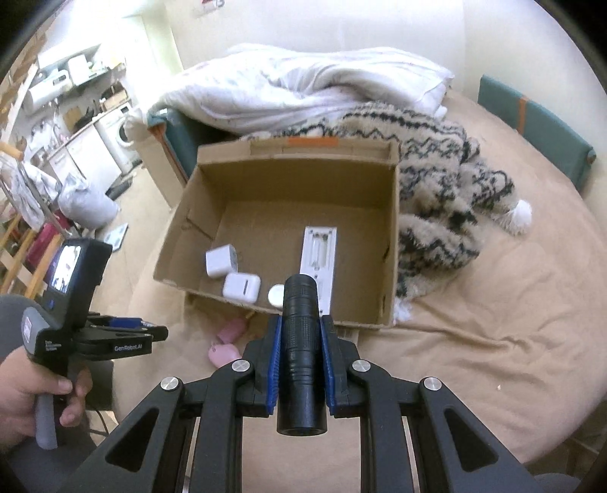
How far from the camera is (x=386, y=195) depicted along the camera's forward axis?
0.971 ft

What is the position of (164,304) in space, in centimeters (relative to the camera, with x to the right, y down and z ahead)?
(-23.1, 6.9, 33.9)

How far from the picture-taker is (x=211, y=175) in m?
0.325

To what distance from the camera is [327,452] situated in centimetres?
19.3

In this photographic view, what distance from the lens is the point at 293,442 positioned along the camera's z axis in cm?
20.5

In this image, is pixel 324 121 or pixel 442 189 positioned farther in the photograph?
pixel 324 121

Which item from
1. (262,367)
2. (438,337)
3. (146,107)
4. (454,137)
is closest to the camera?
(262,367)

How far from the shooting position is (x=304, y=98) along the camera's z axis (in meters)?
0.576

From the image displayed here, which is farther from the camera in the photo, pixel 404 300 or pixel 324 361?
pixel 404 300

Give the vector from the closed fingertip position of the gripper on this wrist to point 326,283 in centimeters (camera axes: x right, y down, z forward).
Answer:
(3.0, -1.0, 16.5)

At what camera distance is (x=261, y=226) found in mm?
367

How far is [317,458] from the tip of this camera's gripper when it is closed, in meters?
0.188

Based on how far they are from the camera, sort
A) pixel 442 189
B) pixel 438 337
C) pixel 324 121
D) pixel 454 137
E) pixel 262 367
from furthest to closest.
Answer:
pixel 324 121 → pixel 454 137 → pixel 442 189 → pixel 438 337 → pixel 262 367

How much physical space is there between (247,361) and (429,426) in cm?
6.6

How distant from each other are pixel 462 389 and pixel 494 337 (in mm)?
84

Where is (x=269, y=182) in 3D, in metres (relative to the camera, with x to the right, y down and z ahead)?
(-0.048, -0.119, 0.328)

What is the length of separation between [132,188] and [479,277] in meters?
2.530

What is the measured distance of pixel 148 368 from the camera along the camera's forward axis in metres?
0.272

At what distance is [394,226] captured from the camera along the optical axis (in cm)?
22.3

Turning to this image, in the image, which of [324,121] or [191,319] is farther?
[324,121]

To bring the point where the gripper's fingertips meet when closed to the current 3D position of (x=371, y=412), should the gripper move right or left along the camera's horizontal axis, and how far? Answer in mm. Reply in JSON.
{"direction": "right", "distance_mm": 18}

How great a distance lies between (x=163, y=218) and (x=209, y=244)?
3.968ft

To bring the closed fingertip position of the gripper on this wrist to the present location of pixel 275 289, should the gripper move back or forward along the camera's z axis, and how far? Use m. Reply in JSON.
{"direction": "forward", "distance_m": 0.151}

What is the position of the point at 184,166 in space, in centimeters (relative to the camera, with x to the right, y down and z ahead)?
(-34.4, -28.3, 58.1)

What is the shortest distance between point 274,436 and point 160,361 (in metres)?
0.198

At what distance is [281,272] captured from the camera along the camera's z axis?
13.10 inches

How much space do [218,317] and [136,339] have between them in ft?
0.496
